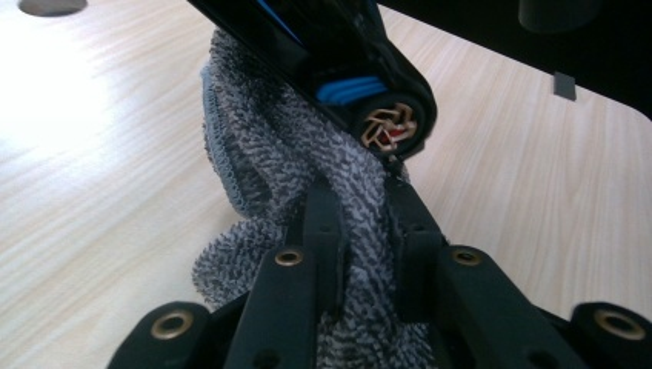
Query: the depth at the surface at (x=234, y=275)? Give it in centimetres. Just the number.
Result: 10.4
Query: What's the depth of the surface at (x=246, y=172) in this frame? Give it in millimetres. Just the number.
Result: 119
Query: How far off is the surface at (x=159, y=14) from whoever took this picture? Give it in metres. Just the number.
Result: 0.308
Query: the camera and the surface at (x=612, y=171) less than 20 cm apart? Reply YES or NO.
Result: NO
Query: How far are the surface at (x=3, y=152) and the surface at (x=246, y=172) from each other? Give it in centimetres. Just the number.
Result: 17.2
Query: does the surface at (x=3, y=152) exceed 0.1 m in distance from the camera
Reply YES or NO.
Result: YES
